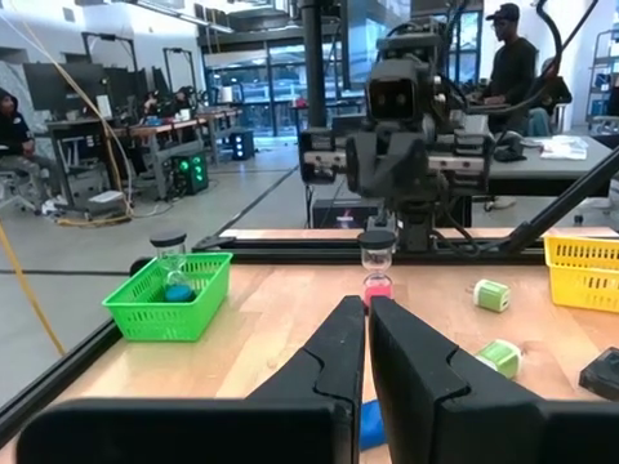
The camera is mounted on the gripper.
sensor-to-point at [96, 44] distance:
4.4 metres
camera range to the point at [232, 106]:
4.7 metres
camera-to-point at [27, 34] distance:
4.4 metres
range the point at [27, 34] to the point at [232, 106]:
2.2 metres
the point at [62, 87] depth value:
3.7 metres
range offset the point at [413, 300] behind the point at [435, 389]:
0.5 metres
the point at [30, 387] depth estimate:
0.4 metres
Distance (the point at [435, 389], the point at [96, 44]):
5.2 metres
